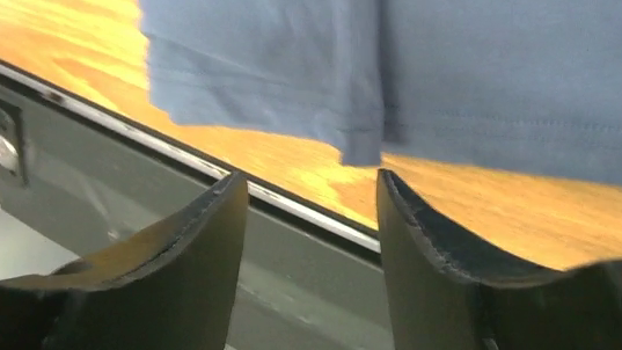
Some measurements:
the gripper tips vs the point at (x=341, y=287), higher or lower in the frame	Higher
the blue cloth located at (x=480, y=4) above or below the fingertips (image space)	Above
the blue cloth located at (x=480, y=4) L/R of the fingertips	Right
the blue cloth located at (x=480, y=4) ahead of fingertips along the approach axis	53 millimeters
